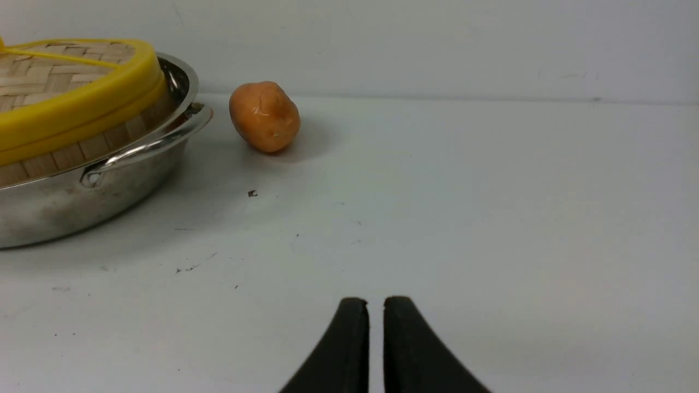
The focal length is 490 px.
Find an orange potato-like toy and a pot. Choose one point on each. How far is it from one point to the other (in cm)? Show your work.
Orange potato-like toy: pixel (265, 119), depth ≈ 44.2 cm
Pot: pixel (54, 205), depth ≈ 34.3 cm
Difference in the image plane ≈ 14.8 cm
Depth difference = 44.2 − 34.3 = 9.9 cm
Total distance = √(difference in the image plane² + depth difference²) = √(14.8² + 9.9²) = 17.8 cm
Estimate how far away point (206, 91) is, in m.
0.606
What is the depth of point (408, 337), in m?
0.094
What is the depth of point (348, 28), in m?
0.536
